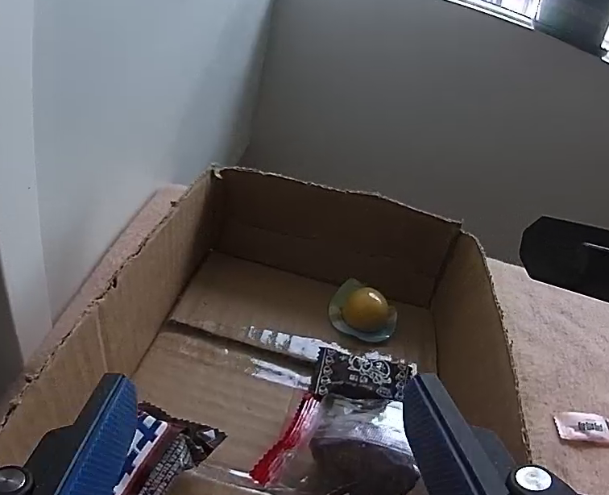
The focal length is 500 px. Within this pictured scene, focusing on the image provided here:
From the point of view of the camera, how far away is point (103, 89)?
0.254m

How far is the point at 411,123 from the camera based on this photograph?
786 mm

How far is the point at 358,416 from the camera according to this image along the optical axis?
7.68 inches

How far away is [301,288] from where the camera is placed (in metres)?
0.310

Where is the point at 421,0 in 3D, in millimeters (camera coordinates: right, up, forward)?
(186, 380, 685)

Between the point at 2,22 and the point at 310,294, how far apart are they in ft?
0.748

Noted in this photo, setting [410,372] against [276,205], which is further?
[276,205]

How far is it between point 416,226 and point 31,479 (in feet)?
0.863

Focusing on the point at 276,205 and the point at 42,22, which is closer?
the point at 42,22

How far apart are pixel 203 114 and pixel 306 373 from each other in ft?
1.089

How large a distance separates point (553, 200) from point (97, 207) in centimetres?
78.9

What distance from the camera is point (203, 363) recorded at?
0.241m

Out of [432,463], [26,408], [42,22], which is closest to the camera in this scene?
[432,463]

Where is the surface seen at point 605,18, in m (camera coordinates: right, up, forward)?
(0.513, 0.382, 0.658)

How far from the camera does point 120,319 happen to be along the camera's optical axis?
0.654ft

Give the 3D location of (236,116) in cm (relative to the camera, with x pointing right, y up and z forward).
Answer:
(-9.1, 17.8, 65.5)

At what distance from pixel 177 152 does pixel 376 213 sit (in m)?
0.222

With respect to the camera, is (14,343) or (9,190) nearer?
(9,190)

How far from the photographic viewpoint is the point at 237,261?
319 millimetres

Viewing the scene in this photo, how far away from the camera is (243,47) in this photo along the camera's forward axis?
0.585m

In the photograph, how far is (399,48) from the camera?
0.727 metres

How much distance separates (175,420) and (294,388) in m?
0.074

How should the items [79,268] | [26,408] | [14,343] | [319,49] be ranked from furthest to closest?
1. [319,49]
2. [79,268]
3. [14,343]
4. [26,408]
